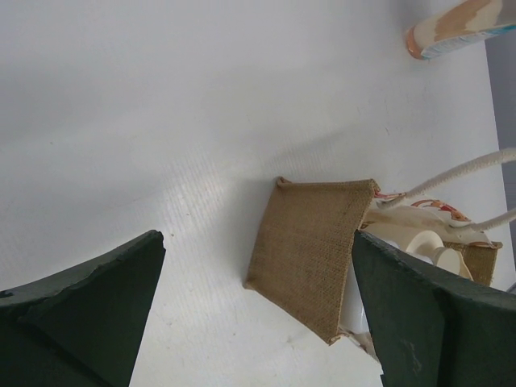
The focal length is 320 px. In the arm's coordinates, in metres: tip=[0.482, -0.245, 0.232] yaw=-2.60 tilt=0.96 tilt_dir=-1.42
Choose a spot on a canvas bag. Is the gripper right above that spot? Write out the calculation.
Canvas bag: at (301, 251)
Spot straight below the gripper: (167, 211)
Error right in the picture ≈ 0.107 m
Error up in the picture ≈ -0.037 m
Picture right, in the arm's axes = (cos(yaw), sin(yaw)) = (cos(-2.60), sin(-2.60)) = (-0.857, -0.516)
Picture up, in the arm's axes = (-sin(yaw), cos(yaw)) = (0.516, -0.857)
Move = error right * picture right + error up * picture up = 0.107 * (-0.857, -0.516) + (-0.037) * (0.516, -0.857) = (-0.111, -0.024) m
New position = tip + move = (0.482, -0.245) + (-0.111, -0.024) = (0.371, -0.269) m
Distance to move = sqrt((-0.111)^2 + (-0.024)^2) = 0.114 m
Lined up (within 0.02 m)? 0.114 >= 0.02, so no
